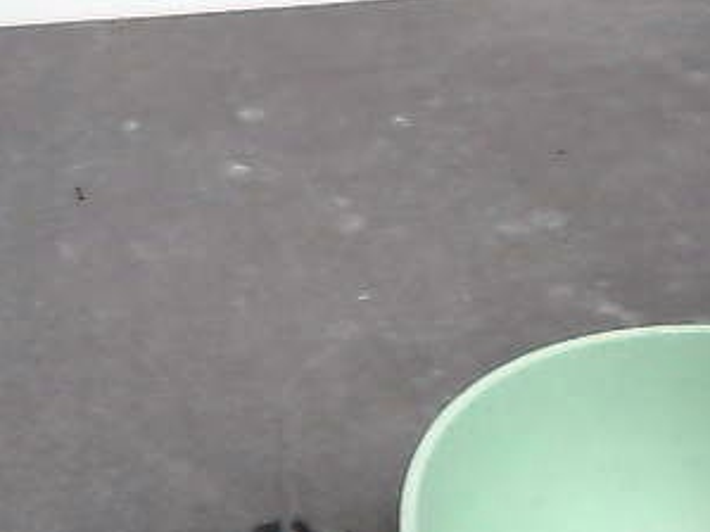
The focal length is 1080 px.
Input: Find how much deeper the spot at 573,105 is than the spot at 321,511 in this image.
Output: Approx. 29.5 centimetres.
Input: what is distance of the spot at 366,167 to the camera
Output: Approx. 54.4 centimetres.
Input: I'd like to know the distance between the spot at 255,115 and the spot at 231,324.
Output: Approx. 21.8 centimetres.
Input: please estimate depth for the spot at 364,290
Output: Approx. 43.6 centimetres.
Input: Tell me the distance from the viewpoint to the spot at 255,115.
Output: Approx. 60.3 centimetres.
